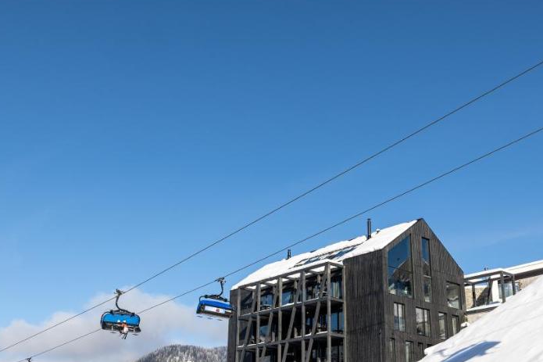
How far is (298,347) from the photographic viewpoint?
47.5 metres

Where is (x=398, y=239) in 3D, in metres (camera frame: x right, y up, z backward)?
(9.33, -4.36, -45.95)

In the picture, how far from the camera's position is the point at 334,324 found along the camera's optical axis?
4582cm

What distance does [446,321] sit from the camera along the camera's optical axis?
158 ft

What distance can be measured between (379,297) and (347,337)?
372cm

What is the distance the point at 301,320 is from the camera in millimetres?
47622

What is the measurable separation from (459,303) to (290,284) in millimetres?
13668

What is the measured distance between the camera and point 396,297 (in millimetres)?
44488

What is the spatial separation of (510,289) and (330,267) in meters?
16.3

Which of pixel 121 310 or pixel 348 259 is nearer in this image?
pixel 121 310

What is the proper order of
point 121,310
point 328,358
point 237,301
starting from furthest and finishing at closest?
point 237,301
point 328,358
point 121,310

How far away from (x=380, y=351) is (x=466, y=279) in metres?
13.3

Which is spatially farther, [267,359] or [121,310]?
[267,359]

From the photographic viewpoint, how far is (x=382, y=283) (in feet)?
144

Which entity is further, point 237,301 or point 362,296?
point 237,301

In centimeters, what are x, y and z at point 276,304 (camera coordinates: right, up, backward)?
(45, -973, -4905)

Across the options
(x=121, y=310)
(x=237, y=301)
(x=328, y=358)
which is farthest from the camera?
(x=237, y=301)

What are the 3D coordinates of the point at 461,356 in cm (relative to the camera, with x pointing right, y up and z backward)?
(808, -747, -2623)

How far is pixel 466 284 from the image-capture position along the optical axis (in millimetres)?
51816

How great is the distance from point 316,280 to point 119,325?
18305mm

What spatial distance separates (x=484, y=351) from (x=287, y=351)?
24126 millimetres

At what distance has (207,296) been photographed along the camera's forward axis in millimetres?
42017

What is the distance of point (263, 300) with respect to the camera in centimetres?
5174
